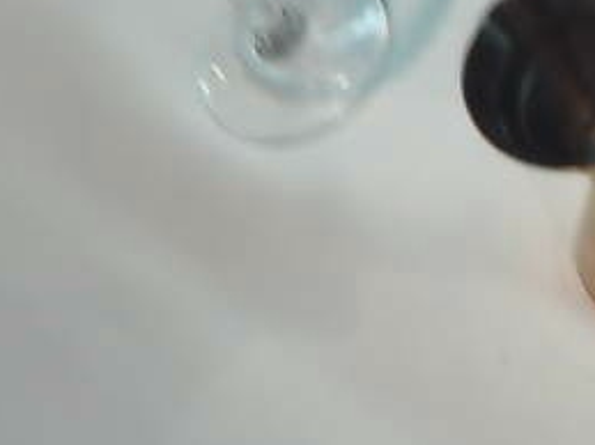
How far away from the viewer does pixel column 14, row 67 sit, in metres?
0.427 metres

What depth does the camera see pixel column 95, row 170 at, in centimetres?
39.0 centimetres

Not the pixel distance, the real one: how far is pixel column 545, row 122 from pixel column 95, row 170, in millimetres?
230 millimetres

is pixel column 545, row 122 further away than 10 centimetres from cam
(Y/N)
Y

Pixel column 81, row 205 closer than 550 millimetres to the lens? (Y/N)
Y

